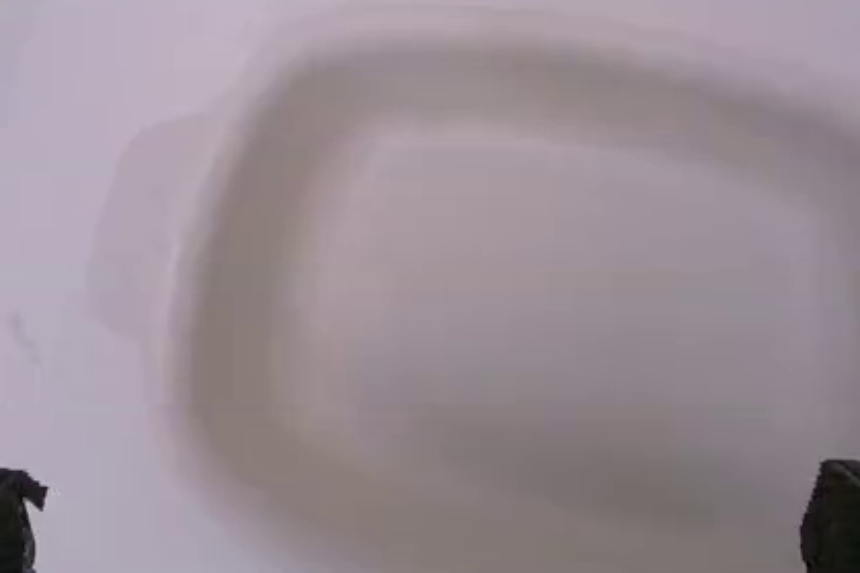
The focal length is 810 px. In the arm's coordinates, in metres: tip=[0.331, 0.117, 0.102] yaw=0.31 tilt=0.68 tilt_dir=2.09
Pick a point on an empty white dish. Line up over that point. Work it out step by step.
Empty white dish: pixel (561, 311)
Where the gripper would land: (507, 439)
Error right in the picture ≈ 0.017 m
Error up in the picture ≈ 0.036 m
Picture right, in the arm's axes = (cos(yaw), sin(yaw)) = (cos(0.31), sin(0.31)) = (0.952, 0.305)
Picture up, in the arm's axes = (-sin(yaw), cos(yaw)) = (-0.305, 0.952)
Move = error right × picture right + error up × picture up = 0.017 × (0.952, 0.305) + 0.036 × (-0.305, 0.952) = (0.005, 0.039) m
Goal = tip + move = (0.331, 0.117) + (0.005, 0.039) = (0.336, 0.156) m
Length of the move = √(0.005² + 0.039²) = 0.039 m
Lined up to begin with (within 0.02 m)? 0.039 ≥ 0.02, so no
